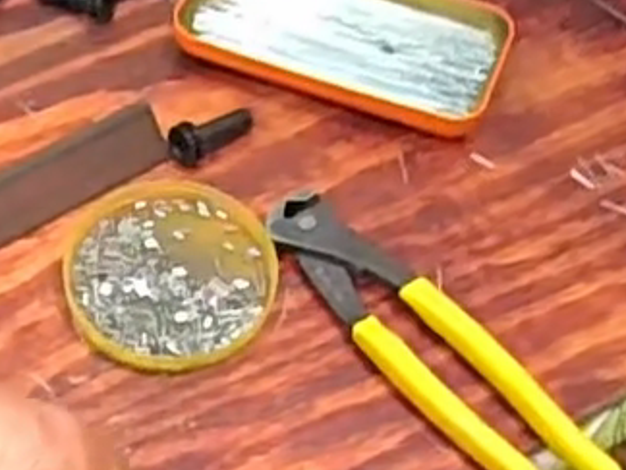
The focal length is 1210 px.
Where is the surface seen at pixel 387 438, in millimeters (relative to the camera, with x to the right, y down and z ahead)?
(28, 76, 457)

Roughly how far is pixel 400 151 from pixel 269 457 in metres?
0.160

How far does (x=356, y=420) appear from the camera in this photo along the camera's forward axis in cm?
46.2

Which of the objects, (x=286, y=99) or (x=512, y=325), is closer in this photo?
(x=512, y=325)

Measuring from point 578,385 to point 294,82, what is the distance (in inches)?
7.26

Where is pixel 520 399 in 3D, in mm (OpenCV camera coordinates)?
(77, 62, 466)

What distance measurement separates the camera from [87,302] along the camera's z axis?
0.469 metres

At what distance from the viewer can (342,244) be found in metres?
0.494

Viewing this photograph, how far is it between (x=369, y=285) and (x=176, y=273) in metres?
0.078

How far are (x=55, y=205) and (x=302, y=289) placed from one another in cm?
10.8

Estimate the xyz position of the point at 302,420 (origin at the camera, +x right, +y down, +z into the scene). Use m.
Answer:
(-0.004, 0.070, 0.458)

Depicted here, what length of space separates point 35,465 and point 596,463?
0.266 metres

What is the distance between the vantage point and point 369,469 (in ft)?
1.476

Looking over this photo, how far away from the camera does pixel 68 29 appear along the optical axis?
56.4 cm

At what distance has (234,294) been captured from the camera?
481 mm

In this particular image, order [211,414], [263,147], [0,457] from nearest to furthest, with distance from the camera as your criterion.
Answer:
[0,457]
[211,414]
[263,147]

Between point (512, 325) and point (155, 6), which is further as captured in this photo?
point (155, 6)

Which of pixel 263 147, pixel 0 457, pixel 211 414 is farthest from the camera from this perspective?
pixel 263 147

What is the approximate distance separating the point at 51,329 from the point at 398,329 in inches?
5.44

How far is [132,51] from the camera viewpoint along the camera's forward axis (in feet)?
1.834

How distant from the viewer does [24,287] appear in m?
0.475

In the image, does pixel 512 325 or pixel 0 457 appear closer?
pixel 0 457

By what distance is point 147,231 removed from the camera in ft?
1.626
